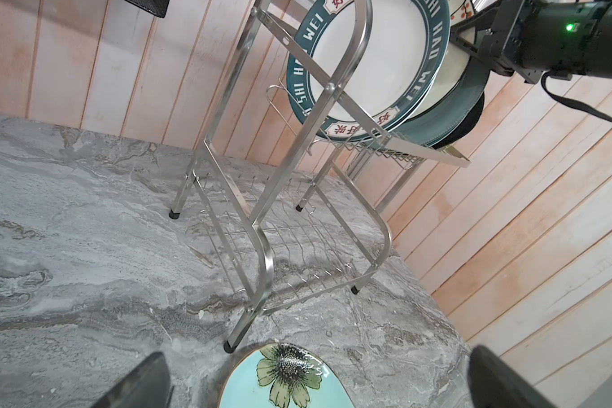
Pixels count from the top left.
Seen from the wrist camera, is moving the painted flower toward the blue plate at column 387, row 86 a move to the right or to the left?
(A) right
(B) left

A

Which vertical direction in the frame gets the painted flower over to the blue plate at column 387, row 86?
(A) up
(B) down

A

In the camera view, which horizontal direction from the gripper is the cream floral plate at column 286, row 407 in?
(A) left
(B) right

A

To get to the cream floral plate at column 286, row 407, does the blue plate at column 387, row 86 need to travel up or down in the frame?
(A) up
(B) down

B

